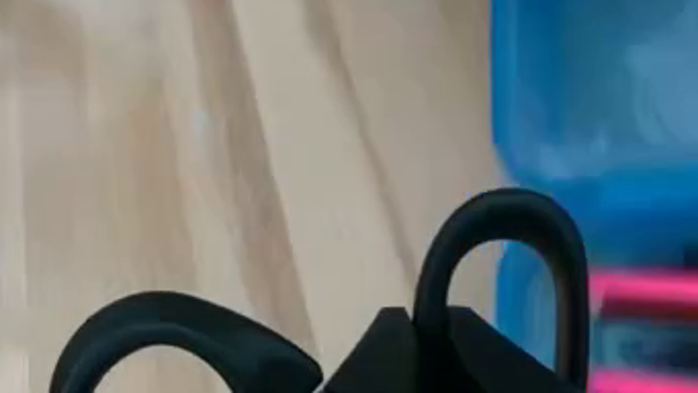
the point at column 379, row 48 camera range = 28.6 cm
depth at the point at column 459, row 129 = 25.6 cm
further back: the point at column 76, row 78 or the point at column 117, row 293 = the point at column 76, row 78
the point at column 183, row 367 z distance from camera = 26.1 cm
Euclidean distance the point at column 459, row 129 to the point at column 56, row 207 = 19.5 cm
the point at column 56, row 207 camera range = 31.9 cm
